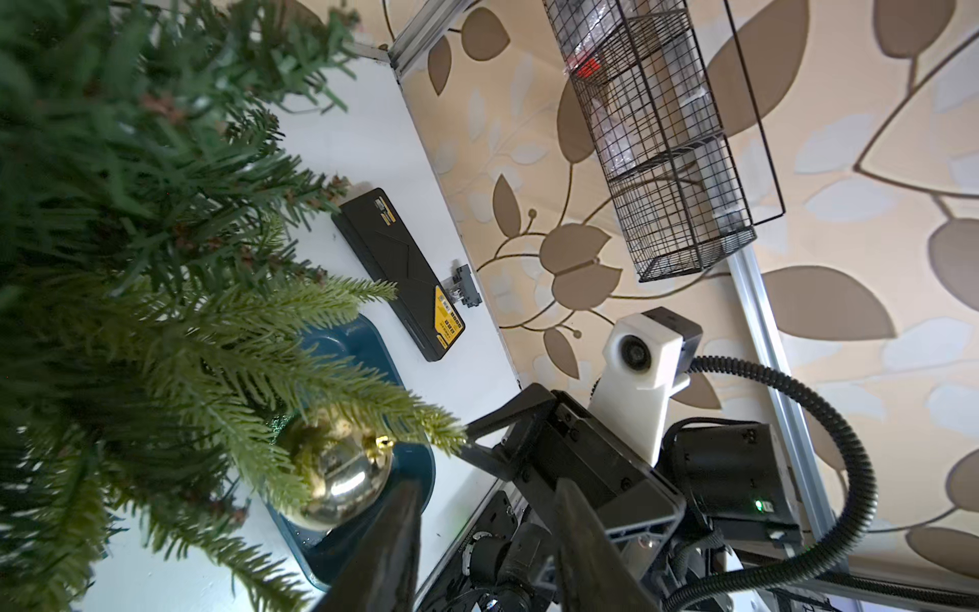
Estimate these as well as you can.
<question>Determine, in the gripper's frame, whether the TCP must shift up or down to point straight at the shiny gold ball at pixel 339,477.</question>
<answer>down</answer>
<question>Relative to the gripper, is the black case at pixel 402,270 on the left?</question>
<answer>yes</answer>
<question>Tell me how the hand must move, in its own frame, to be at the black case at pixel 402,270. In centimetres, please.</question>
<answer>left by 12.7, down by 9.7 and forward by 41.0</answer>
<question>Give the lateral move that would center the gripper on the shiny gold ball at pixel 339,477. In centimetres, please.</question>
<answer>left by 6.7</answer>
